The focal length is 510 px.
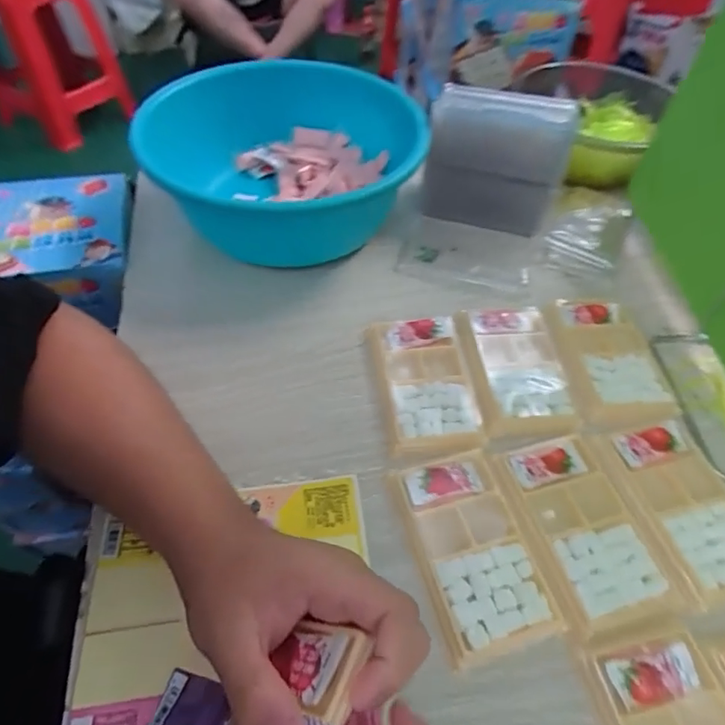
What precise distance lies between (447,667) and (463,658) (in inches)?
0.50

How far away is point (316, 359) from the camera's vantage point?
464 millimetres

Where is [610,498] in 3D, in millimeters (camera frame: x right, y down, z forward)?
(182, 100, 369)

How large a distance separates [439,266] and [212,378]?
254 millimetres

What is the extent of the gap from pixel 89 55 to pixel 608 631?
2.609 metres

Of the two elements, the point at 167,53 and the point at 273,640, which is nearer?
the point at 273,640

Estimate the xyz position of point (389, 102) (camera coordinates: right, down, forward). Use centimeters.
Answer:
(3.0, -28.3, 56.5)

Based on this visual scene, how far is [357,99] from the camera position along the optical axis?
1.933 feet

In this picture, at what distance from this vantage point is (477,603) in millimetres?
323

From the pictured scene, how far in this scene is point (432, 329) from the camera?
0.469m

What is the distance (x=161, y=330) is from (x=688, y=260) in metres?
0.880

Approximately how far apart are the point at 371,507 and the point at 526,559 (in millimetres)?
112

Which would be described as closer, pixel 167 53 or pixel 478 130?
pixel 478 130

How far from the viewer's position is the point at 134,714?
0.287m

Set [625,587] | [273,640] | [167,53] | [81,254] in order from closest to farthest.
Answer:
1. [273,640]
2. [625,587]
3. [81,254]
4. [167,53]

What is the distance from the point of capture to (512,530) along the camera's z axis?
352 mm

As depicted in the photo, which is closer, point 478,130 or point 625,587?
point 625,587

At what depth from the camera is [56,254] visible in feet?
1.709

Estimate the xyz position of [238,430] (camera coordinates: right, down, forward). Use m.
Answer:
(-0.099, 0.054, 0.413)

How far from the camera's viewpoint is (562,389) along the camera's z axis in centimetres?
43.5

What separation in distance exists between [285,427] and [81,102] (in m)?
1.998

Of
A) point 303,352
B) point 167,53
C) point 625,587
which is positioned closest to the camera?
point 625,587

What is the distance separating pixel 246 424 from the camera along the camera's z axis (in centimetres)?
41.7
